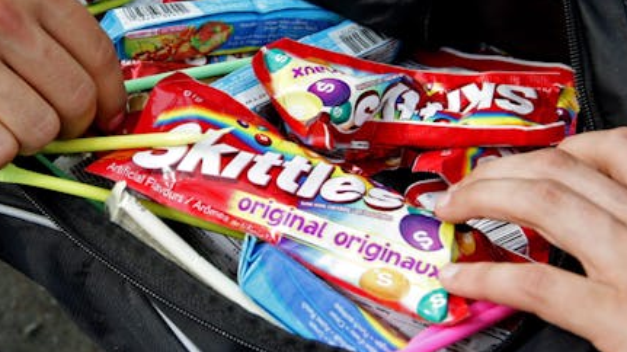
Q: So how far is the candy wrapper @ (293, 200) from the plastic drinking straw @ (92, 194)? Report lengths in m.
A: roughly 0.075 m
